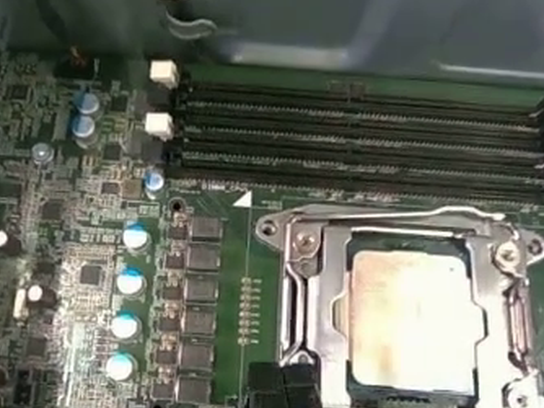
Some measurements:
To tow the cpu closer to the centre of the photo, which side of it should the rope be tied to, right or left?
left
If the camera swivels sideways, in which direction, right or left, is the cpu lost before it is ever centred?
left
